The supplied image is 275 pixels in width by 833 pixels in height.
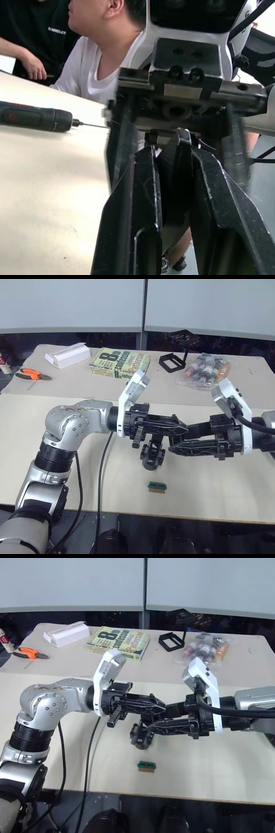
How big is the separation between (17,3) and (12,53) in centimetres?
20.3

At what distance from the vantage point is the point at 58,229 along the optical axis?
295 millimetres

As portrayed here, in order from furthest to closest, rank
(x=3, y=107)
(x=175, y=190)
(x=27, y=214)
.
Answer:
(x=3, y=107), (x=27, y=214), (x=175, y=190)

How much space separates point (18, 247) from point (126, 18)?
27.47 inches

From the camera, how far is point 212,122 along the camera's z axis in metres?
0.134

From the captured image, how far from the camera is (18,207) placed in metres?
0.301

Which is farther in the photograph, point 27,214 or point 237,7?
point 27,214

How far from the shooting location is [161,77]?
0.370 feet

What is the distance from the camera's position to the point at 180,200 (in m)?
0.076

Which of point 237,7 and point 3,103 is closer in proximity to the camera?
point 237,7

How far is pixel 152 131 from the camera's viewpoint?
142 mm

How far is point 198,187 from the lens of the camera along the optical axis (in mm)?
72

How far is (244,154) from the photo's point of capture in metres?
0.113

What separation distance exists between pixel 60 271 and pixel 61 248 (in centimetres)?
2.6

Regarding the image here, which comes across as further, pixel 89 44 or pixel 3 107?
pixel 89 44

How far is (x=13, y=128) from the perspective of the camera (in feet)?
1.428

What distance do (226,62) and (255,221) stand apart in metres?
0.096

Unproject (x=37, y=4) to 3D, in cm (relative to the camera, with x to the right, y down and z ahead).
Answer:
(-42.0, -56.0, 106.7)

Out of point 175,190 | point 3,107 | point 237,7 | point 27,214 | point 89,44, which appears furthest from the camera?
point 89,44

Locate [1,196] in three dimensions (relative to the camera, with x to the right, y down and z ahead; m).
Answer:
(-0.162, 0.070, 0.304)

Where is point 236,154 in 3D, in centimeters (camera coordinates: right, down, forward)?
(4.5, 0.8, 11.3)

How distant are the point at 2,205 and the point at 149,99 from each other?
0.253 meters

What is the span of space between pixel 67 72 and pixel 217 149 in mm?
847
